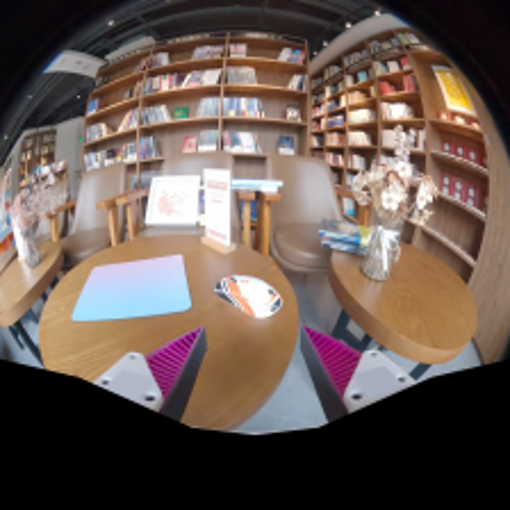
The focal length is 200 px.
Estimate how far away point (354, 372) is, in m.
0.081
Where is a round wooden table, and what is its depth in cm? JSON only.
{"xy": [137, 342], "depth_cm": 24.2}
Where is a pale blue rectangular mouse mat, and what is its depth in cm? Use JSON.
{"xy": [133, 288], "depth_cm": 35.1}
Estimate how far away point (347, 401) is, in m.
0.059
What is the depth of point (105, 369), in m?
0.180
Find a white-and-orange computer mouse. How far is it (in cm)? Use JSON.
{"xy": [249, 297], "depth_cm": 32.5}
